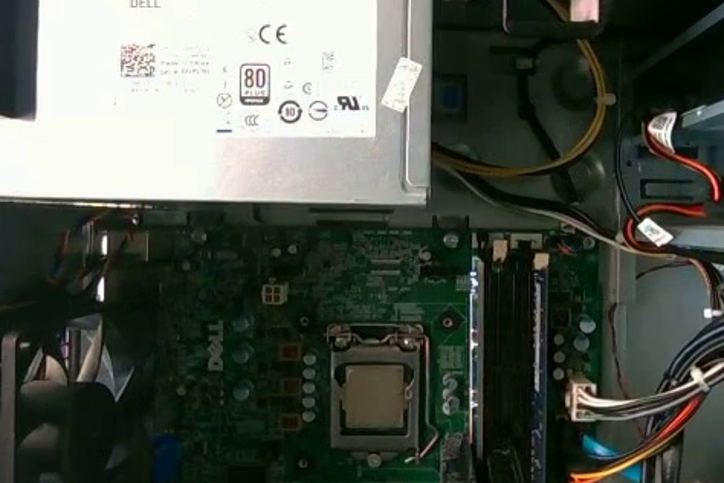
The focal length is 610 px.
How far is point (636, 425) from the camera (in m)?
0.306
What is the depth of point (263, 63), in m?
0.176
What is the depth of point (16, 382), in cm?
17.5
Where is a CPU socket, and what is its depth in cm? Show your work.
Location: (376, 356)
Edge pixels: (376, 324), (376, 453)
Size in the image = 453 − 324 = 129 px
Physical size ≈ 6.6 cm
Distance = focal length × physical size ÷ size in the image = 610 × 6.6 ÷ 129 = 31.2 cm
